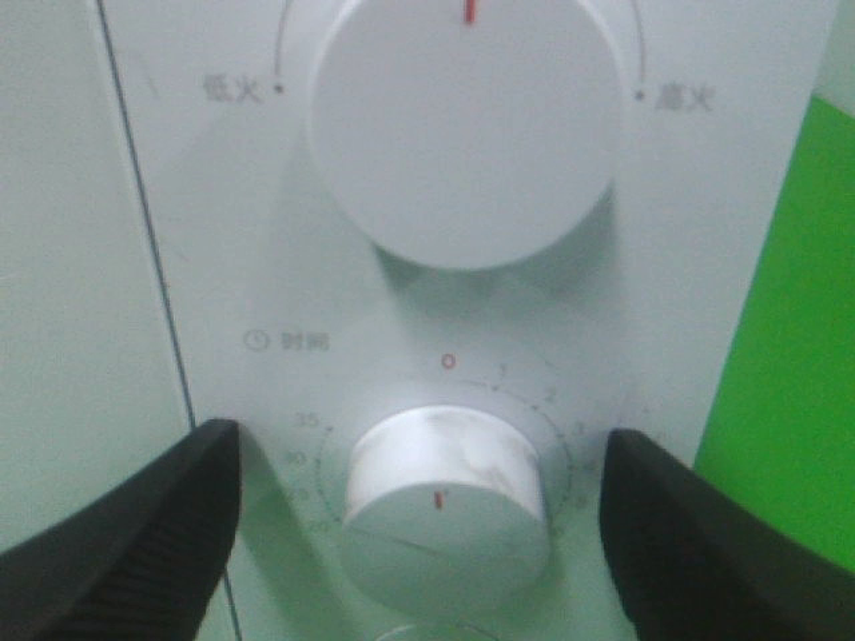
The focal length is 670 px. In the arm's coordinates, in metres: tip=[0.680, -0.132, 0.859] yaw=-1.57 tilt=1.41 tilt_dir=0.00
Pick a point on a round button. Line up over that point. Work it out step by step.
Round button: at (464, 119)
Where the gripper would land: (429, 469)
Offset right in the picture: about 0.000 m
Offset up in the picture: about -0.014 m, ignoring height (the point only appears above the landing spot because of the viewpoint)
Picture right, in the arm's axes = (cos(yaw), sin(yaw)) = (cos(-1.57), sin(-1.57)) = (0.001, -1.000)
Picture up, in the arm's axes = (-sin(yaw), cos(yaw)) = (1.000, 0.001)
Move = offset right * picture right + offset up * picture up = 0.000 * (0.001, -1.000) + (-0.014) * (1.000, 0.001) = (-0.014, 0.000) m
Goal = tip + move = (0.680, -0.132) + (-0.014, 0.000) = (0.666, -0.132) m
Distance to move = sqrt((-0.014)^2 + 0.000^2) = 0.014 m
Lined up before the move (within 0.02 m)? 0.014 < 0.02, so yes
